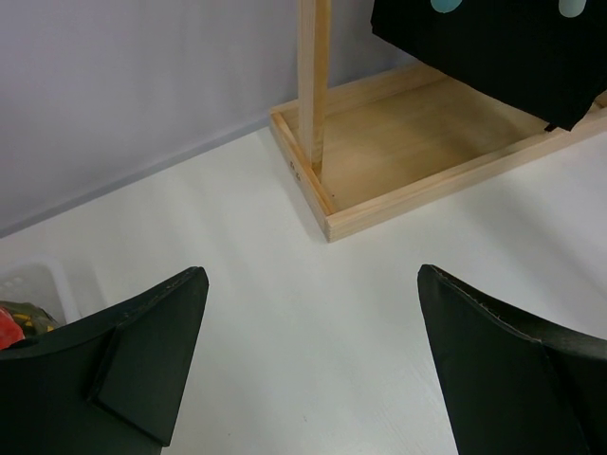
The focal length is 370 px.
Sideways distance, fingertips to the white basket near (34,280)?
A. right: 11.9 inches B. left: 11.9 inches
B.
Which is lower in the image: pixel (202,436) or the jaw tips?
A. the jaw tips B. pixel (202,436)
B.
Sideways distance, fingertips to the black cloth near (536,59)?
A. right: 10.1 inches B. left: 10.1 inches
A.
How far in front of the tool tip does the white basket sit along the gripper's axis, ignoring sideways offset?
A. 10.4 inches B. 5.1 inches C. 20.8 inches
B.
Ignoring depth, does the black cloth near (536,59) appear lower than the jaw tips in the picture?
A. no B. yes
A.
